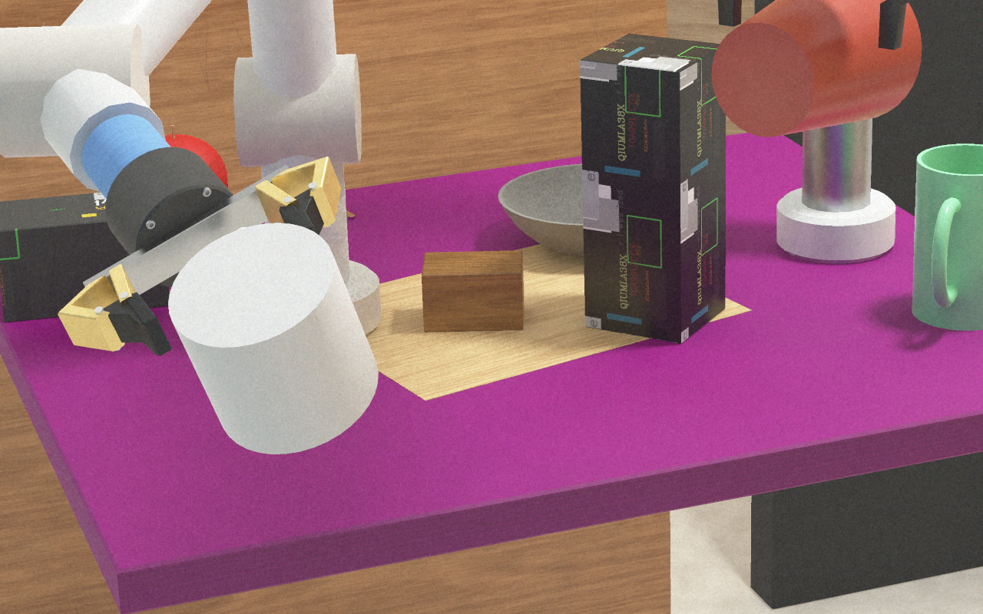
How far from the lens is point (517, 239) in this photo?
6.297 ft

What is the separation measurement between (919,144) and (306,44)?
141.3cm

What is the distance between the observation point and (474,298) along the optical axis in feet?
5.69

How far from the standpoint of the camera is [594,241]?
67.57 inches

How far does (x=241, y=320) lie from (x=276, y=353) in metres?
0.02

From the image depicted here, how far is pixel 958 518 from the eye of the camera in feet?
10.24

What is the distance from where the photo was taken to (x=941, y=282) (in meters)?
1.67

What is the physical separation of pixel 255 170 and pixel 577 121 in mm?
317

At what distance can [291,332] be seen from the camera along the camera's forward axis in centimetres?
119.7

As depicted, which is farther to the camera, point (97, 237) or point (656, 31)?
point (656, 31)

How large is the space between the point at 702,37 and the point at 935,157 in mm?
2591

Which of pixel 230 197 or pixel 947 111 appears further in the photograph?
pixel 947 111

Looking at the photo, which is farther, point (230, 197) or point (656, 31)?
point (656, 31)

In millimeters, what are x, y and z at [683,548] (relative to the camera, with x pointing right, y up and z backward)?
(250, -313, -3239)

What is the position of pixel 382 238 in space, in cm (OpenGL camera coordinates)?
(-8.4, 5.3, -193.1)

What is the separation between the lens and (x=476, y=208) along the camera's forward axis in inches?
78.33

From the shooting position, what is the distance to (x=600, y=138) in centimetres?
168.6
